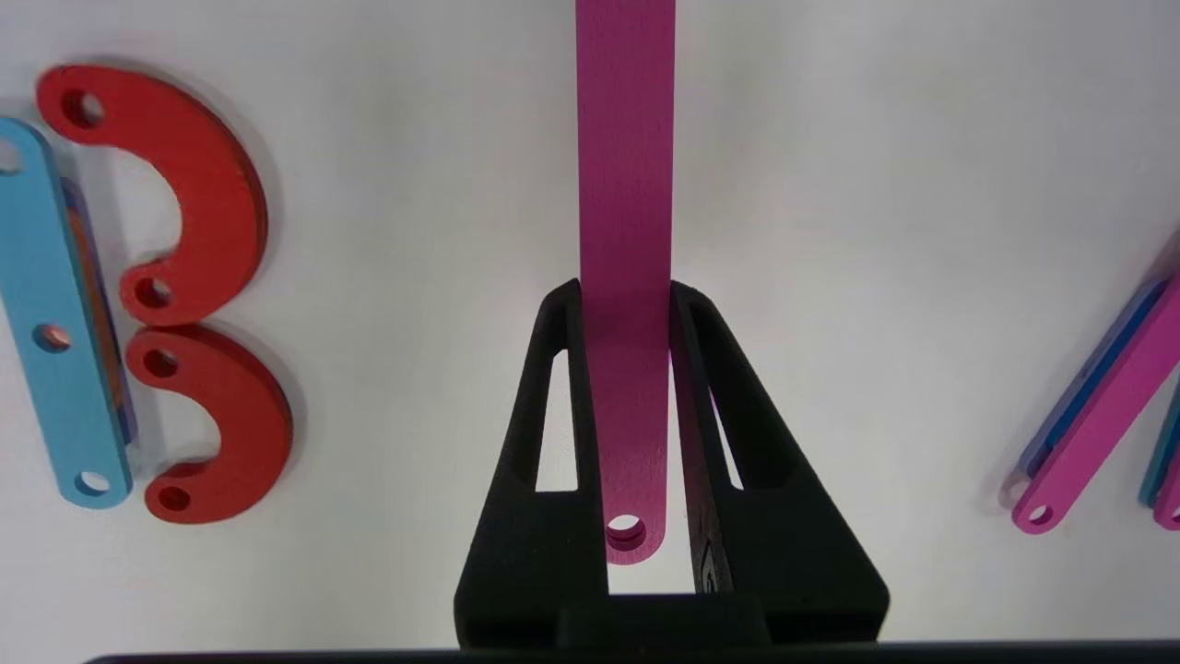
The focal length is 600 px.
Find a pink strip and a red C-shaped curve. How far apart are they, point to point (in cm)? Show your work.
Pink strip: at (637, 231), depth ≈ 11.4 cm
Red C-shaped curve: at (108, 107), depth ≈ 15.2 cm
Gap across the image ≈ 13.9 cm
Depth gap = 15.2 - 11.4 = 3.8 cm
Straight-line distance = √(gap across the image² + depth gap²) = √(13.9² + 3.8²) = 14.4 cm
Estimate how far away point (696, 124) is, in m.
0.17
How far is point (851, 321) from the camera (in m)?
0.20
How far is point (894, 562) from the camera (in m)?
0.25
